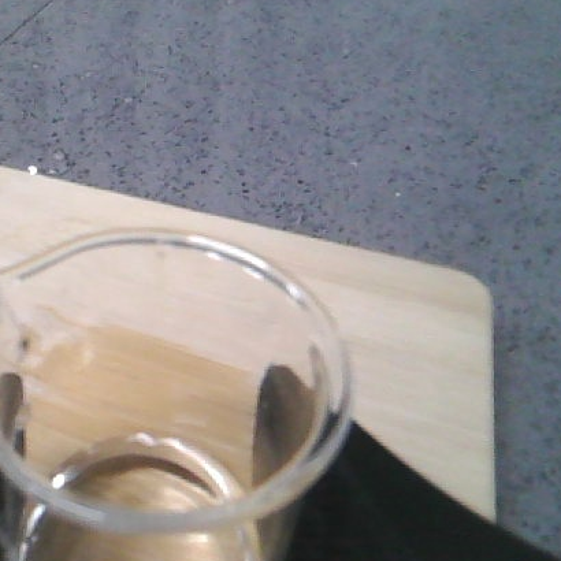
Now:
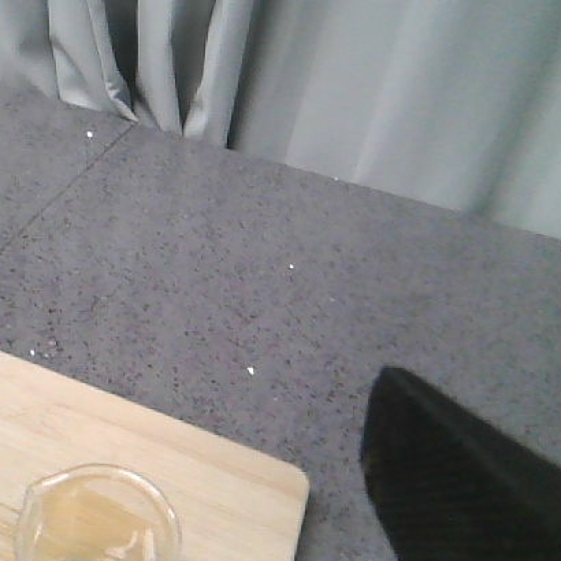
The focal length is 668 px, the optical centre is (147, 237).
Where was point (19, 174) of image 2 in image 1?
out of view
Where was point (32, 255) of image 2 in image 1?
[25, 61]
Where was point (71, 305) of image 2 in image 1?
[84, 112]
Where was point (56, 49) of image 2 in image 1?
out of view
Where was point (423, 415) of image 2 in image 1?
on the gripper
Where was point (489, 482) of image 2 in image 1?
on the gripper
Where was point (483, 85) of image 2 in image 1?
out of view
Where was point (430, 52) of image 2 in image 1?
out of view
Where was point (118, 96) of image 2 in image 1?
out of view
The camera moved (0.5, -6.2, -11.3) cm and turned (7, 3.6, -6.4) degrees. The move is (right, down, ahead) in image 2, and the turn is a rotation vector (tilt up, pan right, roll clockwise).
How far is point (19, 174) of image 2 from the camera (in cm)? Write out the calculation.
In image 1: out of view, so can't triangulate
Depth by eye ≈ 51.1 cm
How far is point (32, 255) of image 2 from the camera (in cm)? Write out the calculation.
In image 1: (25, 61)
Lens distortion: small
With the camera's turn undone = (25, 61) rotated by (-7, -3.6, 6.4) degrees = (1, 130)
Shift in y = 130 - 255 = -125 px
Pixels from centre = 130 - 237 = -107 px
Depth = (focal length · move down - pixels from centre · move ahead) / shift = (668 · (-6.2) - (-107) · (-11.3)) / (-125) = (-4141.6 - 1209.1) / (-125) = -5350.7 / (-125) = 42.8 cm
